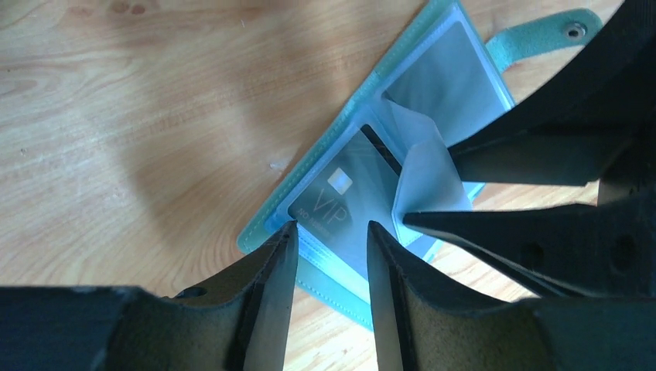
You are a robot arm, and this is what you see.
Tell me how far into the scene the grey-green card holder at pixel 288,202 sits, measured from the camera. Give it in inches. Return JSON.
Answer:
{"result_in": 5.9}
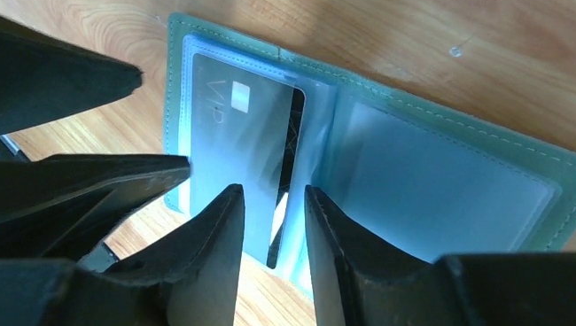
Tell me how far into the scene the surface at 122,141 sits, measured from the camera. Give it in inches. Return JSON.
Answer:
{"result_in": 8.9}
